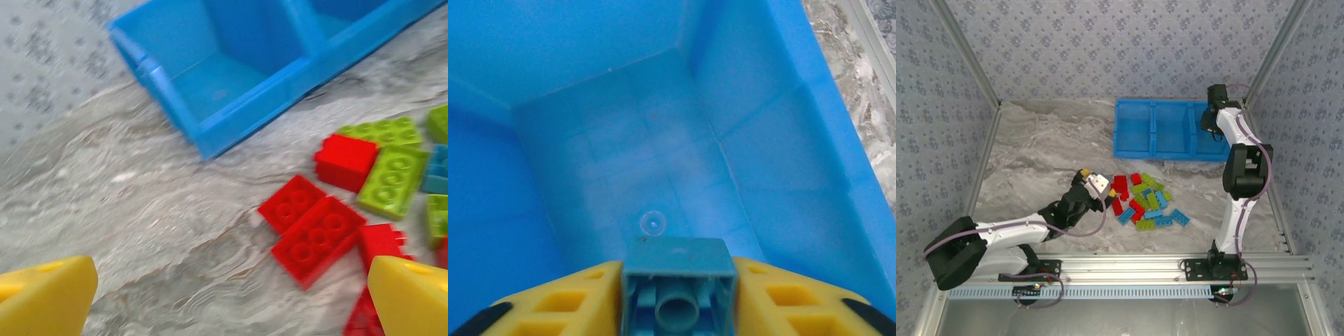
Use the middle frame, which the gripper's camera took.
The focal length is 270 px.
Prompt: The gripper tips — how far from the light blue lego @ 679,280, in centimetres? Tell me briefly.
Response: 1.6 centimeters in a straight line.

